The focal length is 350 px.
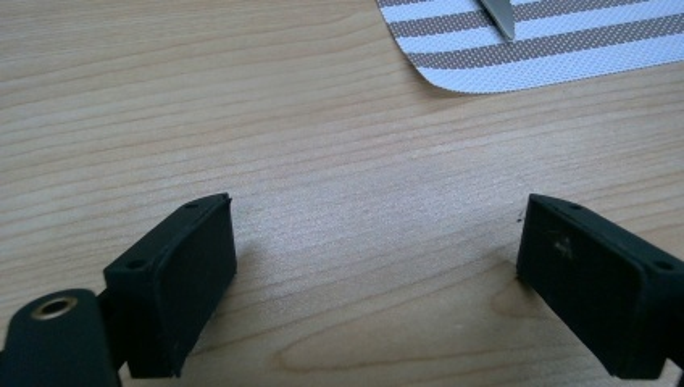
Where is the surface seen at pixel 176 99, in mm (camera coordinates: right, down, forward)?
(-61, -35, 129)

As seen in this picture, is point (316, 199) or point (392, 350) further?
point (316, 199)

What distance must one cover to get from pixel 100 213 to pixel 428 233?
101mm

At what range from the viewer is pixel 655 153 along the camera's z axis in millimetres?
121

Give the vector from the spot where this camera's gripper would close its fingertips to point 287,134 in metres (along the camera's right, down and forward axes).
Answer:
(-0.029, -0.027, 0.010)

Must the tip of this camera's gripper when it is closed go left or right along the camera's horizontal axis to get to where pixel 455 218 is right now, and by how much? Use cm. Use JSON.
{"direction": "right", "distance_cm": 2.5}

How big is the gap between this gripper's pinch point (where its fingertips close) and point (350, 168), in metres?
0.017

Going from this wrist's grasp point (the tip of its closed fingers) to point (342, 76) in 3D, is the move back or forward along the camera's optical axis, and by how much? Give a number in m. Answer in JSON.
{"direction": "forward", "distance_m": 0.023}

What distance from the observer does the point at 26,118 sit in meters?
0.124

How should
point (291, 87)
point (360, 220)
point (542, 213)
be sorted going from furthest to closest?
point (291, 87), point (360, 220), point (542, 213)

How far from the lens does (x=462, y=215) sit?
110mm

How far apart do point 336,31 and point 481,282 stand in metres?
0.114

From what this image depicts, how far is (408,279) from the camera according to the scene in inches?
3.93

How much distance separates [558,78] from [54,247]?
0.185m

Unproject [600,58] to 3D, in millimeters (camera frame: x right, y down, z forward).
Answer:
(106, -55, 142)

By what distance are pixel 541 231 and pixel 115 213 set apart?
4.71 inches

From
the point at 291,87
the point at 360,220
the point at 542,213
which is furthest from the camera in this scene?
the point at 291,87

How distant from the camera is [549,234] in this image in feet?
0.255

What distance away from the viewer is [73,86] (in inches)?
5.19

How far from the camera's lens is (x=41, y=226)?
0.346ft

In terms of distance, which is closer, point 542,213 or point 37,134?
point 542,213

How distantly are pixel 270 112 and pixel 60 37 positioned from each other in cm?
9.9

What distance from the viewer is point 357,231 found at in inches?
4.19

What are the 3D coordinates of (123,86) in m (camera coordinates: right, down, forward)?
(-0.083, -0.041, 0.132)

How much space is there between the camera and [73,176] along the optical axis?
114 mm

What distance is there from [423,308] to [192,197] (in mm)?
78

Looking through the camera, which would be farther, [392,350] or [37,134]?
[37,134]
